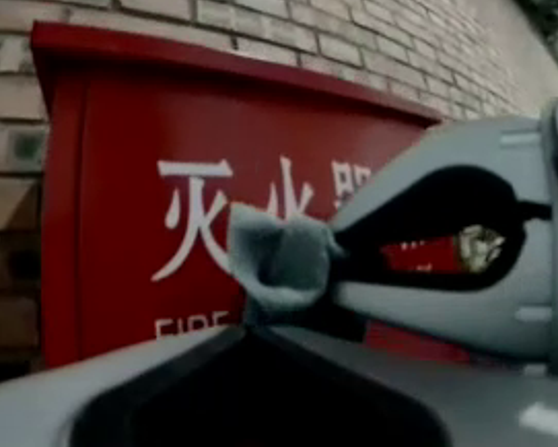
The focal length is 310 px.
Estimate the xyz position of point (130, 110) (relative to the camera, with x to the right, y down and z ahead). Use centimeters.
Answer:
(-7.7, -5.8, 14.3)

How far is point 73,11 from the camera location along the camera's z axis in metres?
0.29

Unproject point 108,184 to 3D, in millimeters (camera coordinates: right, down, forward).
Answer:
(-82, -17, 134)

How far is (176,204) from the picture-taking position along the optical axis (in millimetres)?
152

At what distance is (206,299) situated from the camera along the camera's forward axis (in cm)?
15.6

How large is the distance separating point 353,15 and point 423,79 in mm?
251

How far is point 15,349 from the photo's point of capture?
241 millimetres

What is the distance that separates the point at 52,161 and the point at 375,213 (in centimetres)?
15.1

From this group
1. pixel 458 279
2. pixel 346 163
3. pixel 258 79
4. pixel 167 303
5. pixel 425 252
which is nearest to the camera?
pixel 458 279

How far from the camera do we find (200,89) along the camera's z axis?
0.17 metres

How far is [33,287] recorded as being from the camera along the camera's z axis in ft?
0.85

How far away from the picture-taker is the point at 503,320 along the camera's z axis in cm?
9.8

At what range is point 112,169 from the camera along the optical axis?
0.14 m

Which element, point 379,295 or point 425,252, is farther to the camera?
point 425,252

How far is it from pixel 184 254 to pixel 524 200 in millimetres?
148

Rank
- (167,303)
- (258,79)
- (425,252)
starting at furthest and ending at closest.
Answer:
(425,252) → (258,79) → (167,303)

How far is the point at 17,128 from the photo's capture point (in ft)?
0.83

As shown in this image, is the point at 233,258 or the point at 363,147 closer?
the point at 233,258

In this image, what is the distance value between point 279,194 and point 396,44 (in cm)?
70.8

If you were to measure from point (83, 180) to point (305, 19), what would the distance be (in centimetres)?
55.1

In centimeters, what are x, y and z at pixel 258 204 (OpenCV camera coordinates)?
(-1.2, -1.1, 17.9)

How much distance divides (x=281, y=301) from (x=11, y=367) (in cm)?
31.1
